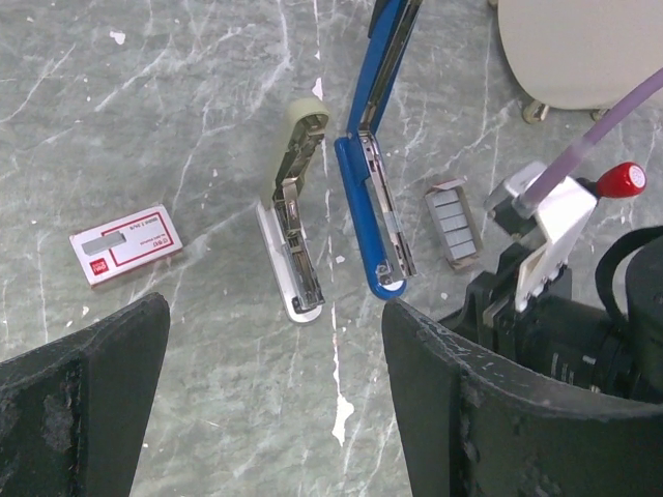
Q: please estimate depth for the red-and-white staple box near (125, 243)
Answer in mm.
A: Around 304 mm
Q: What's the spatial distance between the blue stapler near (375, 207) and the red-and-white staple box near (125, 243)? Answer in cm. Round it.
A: Around 21 cm
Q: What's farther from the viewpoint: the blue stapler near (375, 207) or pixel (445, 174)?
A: Pixel (445, 174)
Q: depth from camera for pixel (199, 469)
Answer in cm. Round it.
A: Around 31 cm
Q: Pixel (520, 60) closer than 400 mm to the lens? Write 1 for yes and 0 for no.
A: 0
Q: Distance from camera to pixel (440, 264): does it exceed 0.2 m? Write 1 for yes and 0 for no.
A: 1
